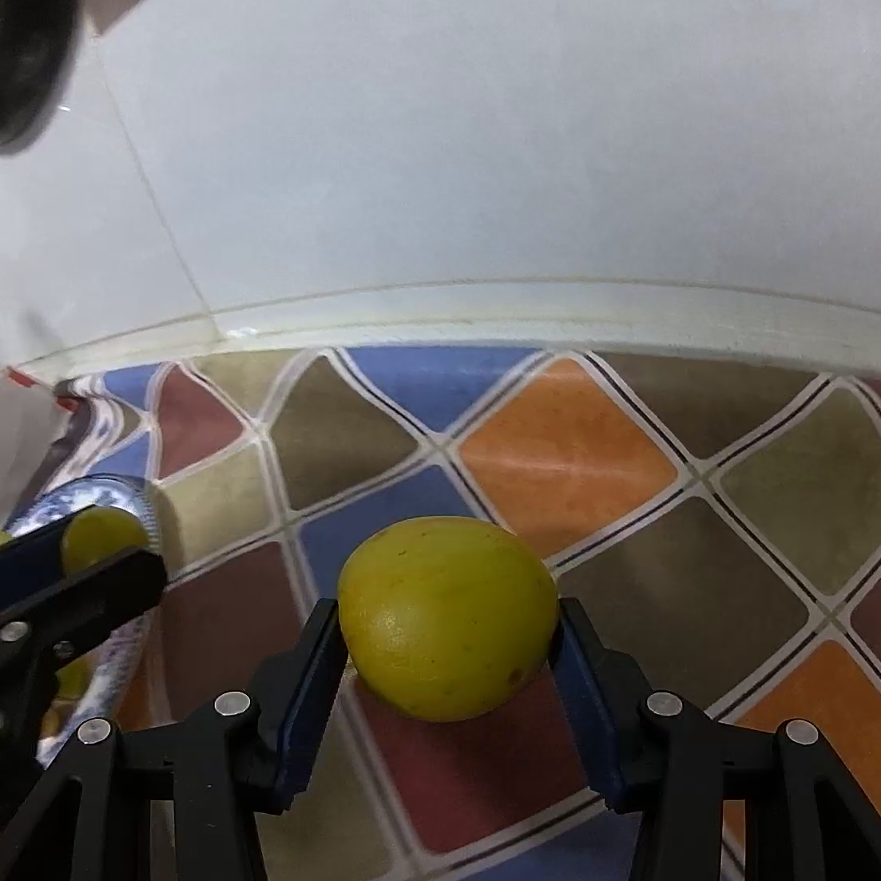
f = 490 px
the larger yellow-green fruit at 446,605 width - 0.05 metres
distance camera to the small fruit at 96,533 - 0.11 metres
